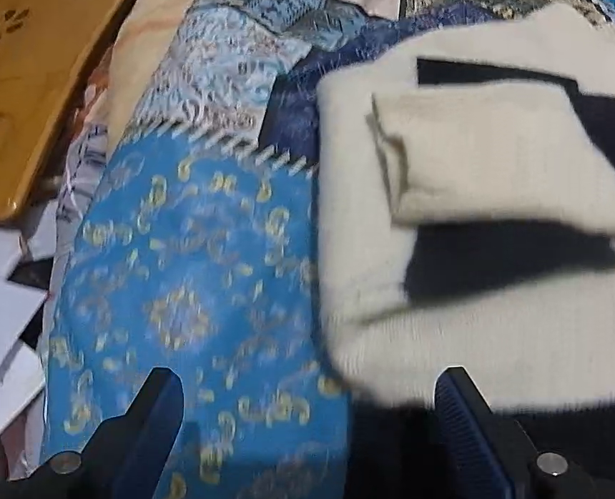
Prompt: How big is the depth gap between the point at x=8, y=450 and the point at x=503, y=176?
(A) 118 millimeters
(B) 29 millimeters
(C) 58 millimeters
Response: (C)

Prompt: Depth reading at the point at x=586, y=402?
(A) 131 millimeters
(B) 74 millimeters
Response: (A)

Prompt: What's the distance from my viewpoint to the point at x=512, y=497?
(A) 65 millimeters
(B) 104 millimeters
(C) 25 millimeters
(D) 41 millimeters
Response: (A)

